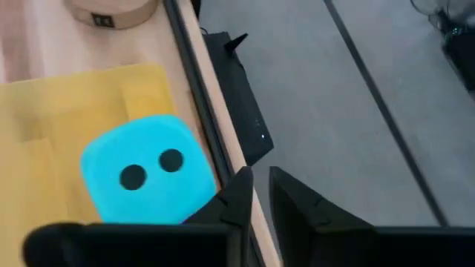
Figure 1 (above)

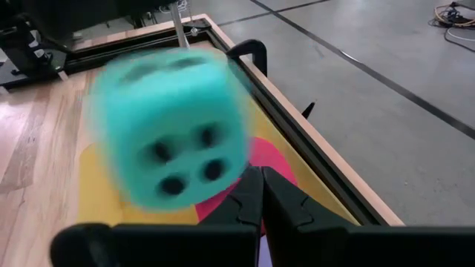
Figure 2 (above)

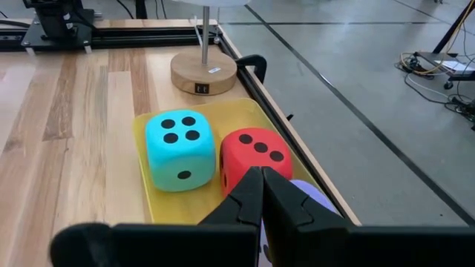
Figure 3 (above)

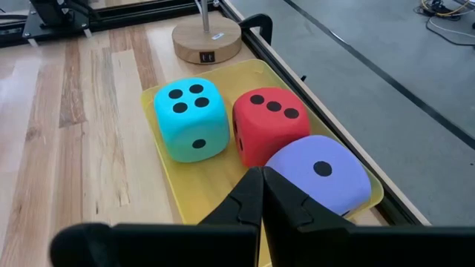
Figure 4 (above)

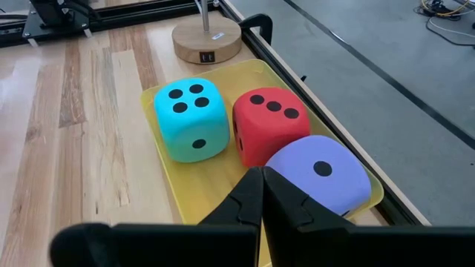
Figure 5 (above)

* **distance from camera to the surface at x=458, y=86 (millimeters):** 1749
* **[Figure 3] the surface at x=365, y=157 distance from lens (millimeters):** 1639
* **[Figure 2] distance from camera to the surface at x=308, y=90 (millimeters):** 1800
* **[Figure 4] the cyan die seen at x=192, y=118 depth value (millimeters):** 268
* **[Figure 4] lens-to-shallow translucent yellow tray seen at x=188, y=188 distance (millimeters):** 302
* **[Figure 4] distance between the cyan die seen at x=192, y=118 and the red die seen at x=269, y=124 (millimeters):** 85
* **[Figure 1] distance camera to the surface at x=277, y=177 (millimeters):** 92
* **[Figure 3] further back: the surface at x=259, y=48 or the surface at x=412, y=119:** surface at x=259, y=48
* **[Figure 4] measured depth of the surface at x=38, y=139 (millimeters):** 350
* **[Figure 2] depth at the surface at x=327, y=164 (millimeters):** 264
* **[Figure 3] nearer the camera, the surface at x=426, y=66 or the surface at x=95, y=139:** surface at x=95, y=139
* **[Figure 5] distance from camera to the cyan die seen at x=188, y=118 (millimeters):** 268
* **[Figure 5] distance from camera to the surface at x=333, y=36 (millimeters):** 2174
